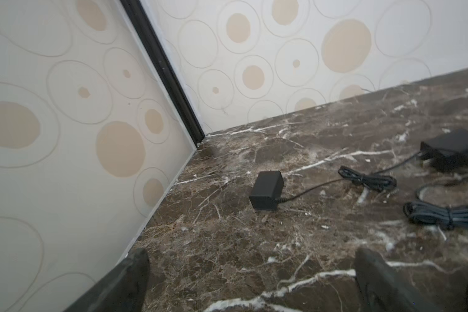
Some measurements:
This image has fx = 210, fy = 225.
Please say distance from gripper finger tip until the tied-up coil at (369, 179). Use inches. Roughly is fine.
About 8 inches.
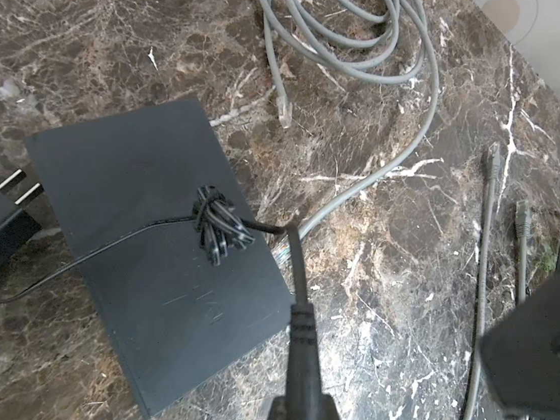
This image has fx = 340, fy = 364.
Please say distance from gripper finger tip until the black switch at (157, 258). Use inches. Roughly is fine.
About 5 inches.
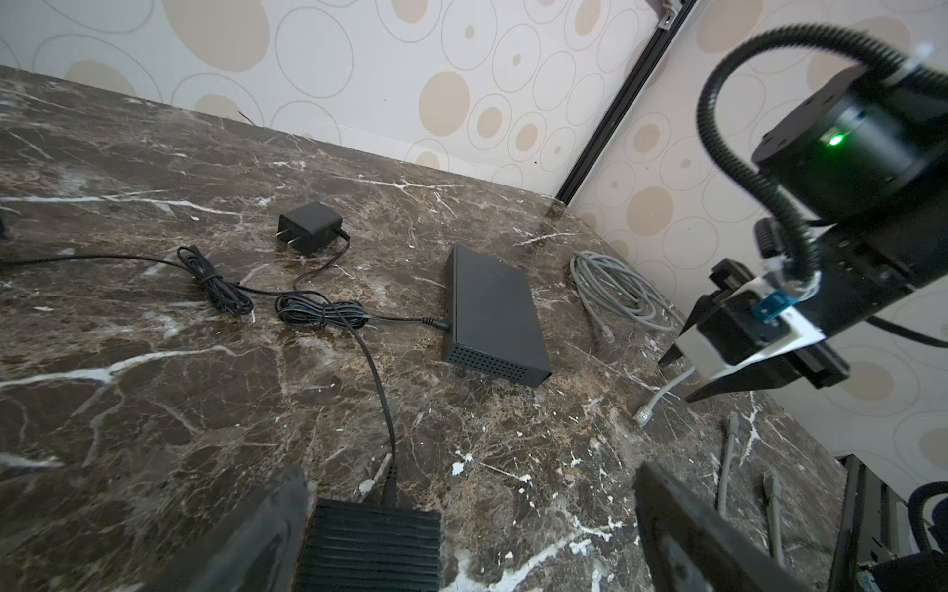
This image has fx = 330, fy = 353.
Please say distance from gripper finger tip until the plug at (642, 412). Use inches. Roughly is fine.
About 13 inches.
